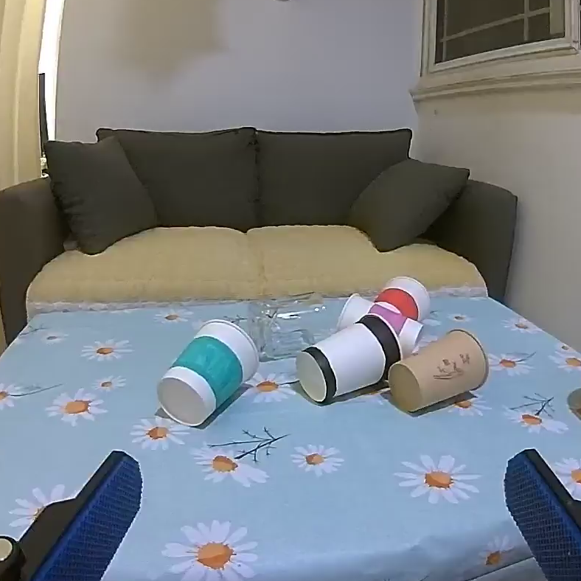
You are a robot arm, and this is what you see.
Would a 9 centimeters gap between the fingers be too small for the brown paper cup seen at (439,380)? Nope
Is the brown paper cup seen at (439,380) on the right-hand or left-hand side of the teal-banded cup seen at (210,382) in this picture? Right
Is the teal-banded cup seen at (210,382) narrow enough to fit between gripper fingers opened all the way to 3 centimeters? Nope
